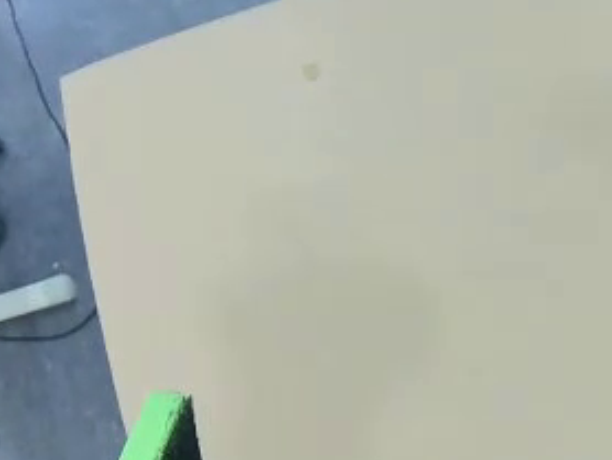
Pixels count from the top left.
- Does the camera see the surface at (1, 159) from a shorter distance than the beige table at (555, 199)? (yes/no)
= no
